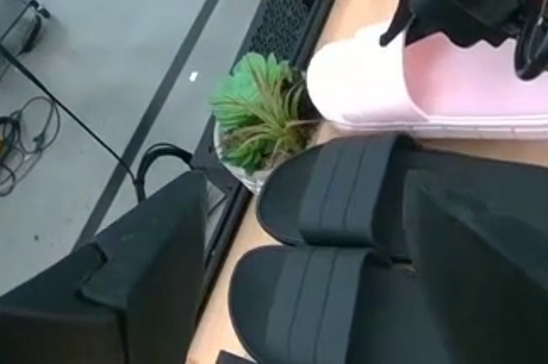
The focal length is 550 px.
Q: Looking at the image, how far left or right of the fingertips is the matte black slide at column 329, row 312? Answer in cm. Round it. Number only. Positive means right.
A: 3
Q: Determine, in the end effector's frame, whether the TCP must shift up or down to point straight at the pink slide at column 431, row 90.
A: down
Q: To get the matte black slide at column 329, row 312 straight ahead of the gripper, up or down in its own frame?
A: down
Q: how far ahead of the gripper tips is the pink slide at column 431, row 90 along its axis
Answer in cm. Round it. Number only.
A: 32
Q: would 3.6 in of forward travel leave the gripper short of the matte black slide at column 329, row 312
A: Yes
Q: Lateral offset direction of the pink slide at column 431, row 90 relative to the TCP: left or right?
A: right
